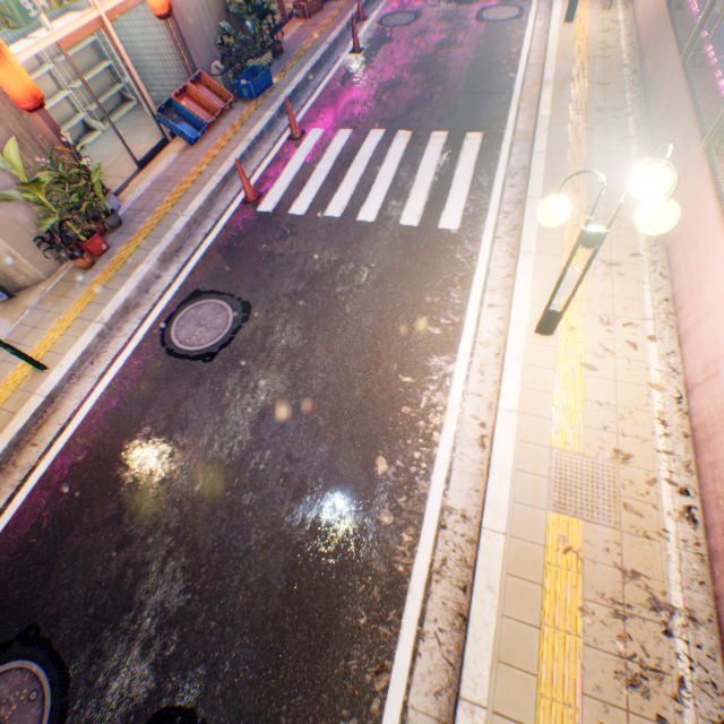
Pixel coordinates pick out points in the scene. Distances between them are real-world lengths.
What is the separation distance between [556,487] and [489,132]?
7532mm

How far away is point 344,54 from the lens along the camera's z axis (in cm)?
1112

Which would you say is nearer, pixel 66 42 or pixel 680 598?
pixel 680 598

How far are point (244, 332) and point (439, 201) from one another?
435 cm

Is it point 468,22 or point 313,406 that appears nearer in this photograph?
point 313,406

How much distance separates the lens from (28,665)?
3773 millimetres

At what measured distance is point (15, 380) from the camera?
5.56 metres

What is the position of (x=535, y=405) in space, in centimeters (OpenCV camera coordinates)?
(208, 52, 433)

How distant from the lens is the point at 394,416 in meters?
4.71

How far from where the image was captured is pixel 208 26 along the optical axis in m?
9.39

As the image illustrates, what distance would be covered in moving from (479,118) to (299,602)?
385 inches

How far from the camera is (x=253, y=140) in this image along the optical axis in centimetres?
862

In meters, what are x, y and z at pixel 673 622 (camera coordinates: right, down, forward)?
(2.72, 2.27, 3.16)

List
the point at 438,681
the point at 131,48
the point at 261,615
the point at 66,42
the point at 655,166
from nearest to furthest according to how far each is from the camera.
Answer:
the point at 655,166
the point at 438,681
the point at 261,615
the point at 66,42
the point at 131,48

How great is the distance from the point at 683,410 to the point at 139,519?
6481 millimetres

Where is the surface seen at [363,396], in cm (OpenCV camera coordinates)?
(2, 47, 492)

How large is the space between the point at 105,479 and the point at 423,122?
9.35 meters

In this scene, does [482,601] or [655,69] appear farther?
[655,69]

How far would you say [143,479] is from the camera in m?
4.70

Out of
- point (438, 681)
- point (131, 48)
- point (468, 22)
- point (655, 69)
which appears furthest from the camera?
point (468, 22)

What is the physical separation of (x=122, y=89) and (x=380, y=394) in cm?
1226

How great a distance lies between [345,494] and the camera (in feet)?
14.0

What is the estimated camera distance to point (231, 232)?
23.6 feet
